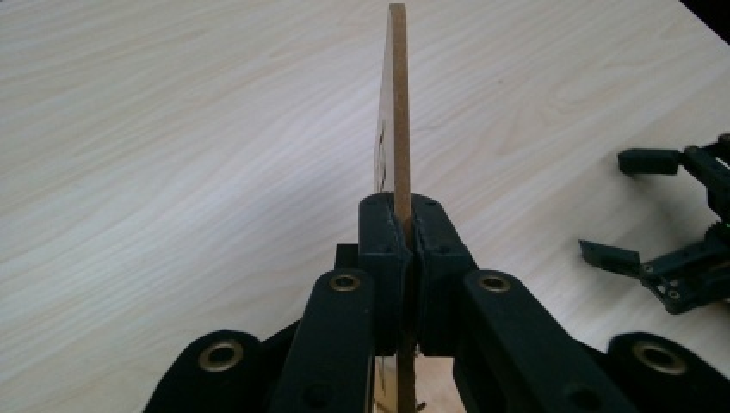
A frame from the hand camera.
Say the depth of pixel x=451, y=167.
32 cm
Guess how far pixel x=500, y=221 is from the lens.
31 cm
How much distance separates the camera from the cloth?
No cloth in view, so I can't say.
